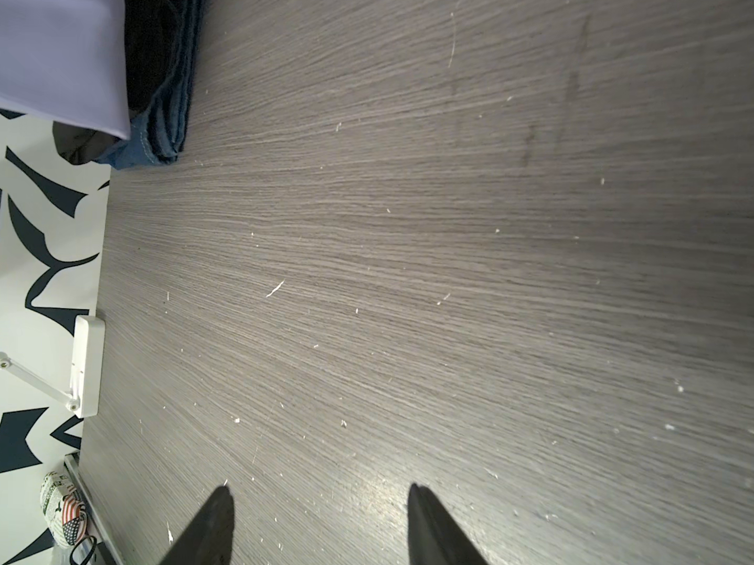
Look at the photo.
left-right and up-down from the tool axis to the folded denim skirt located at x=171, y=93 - left: 18 centimetres, up: 11 centimetres
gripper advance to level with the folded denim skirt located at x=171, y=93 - 40 centimetres
